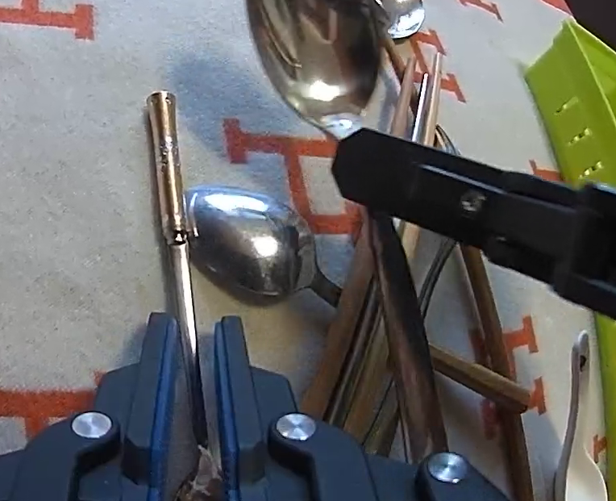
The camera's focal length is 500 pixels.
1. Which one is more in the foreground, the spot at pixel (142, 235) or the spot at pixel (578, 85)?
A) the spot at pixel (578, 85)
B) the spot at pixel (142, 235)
B
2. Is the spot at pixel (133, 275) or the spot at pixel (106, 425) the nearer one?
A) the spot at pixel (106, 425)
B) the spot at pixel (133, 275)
A
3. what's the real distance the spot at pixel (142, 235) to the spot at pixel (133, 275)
1.3 cm.
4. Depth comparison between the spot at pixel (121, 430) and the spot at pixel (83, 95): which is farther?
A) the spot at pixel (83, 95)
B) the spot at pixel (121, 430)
A
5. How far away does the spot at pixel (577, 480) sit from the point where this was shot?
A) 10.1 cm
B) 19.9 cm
B
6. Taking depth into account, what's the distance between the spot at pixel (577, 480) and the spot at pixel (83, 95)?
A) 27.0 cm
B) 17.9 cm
A
